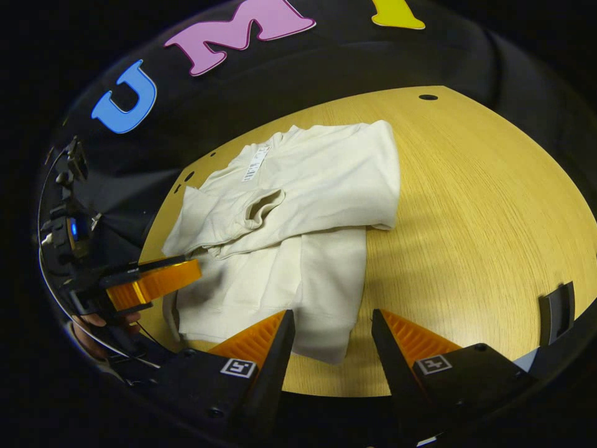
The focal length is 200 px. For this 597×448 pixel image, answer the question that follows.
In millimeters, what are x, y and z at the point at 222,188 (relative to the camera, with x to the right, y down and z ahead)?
(-188, -96, 456)

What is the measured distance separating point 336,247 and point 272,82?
58.1 centimetres

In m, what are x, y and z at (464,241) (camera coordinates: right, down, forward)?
(0.167, 0.020, 0.151)

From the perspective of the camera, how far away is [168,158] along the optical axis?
0.658 m

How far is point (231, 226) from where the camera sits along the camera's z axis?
282 mm

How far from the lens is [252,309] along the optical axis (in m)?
0.216

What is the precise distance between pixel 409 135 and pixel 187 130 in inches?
27.28

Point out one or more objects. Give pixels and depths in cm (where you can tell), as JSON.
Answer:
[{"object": "dark bracket", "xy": [555, 311]}, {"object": "sweatshirt", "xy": [303, 187], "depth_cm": 29.3}]

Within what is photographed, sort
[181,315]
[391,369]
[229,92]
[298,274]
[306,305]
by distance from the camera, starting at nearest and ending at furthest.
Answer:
[391,369] < [306,305] < [298,274] < [181,315] < [229,92]

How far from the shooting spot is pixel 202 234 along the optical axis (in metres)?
0.314

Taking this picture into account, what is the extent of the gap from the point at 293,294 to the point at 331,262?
0.055 m

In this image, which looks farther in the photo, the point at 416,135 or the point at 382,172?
the point at 416,135

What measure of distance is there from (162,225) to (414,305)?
2.321ft

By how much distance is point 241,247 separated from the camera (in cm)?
29.0

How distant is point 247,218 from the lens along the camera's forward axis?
10.55 inches

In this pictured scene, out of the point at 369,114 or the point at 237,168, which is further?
the point at 237,168

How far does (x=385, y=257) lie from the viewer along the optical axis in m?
0.188

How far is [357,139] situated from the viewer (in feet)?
0.966
